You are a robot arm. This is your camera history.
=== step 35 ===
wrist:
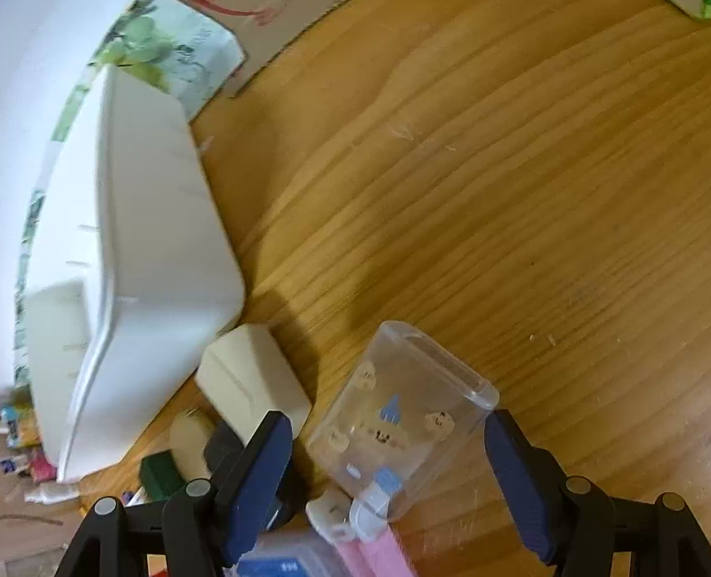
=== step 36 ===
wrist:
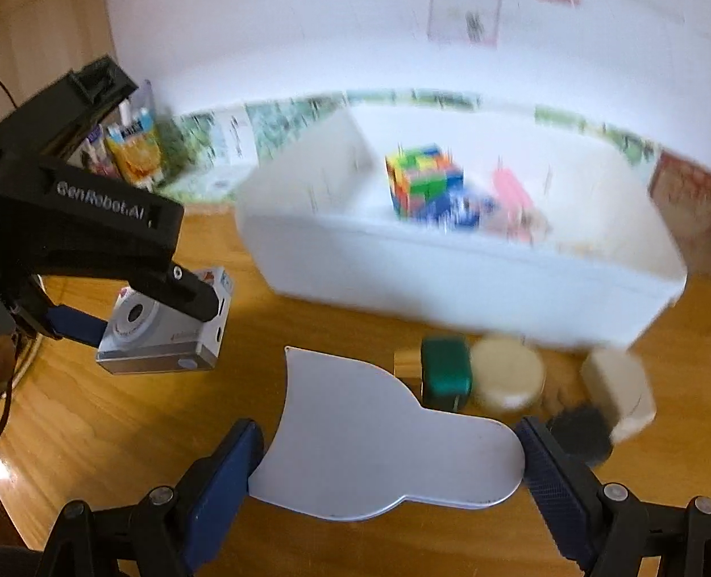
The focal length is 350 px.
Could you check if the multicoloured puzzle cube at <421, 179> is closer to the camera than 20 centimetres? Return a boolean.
false
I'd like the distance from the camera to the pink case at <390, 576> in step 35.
Maybe 11.7 centimetres.
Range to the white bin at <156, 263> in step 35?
The depth is 14.3 centimetres.
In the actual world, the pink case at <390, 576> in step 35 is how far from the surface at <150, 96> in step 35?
They're about 34.2 centimetres apart.
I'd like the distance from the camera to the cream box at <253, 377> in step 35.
Somewhere near 15.5 centimetres.
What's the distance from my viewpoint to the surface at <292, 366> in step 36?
Its depth is about 11.6 centimetres.
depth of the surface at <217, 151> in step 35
It's roughly 22.2 centimetres from the lens.
